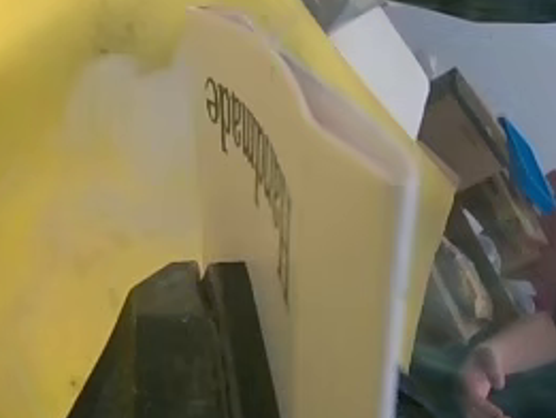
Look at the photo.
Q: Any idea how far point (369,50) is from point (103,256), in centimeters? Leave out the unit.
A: 36.7
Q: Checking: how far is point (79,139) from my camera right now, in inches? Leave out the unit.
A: 7.7
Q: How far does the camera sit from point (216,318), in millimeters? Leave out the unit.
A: 73
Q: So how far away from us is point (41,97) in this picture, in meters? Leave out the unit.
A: 0.190
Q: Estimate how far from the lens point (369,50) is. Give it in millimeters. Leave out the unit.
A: 520
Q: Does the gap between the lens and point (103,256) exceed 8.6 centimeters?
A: yes
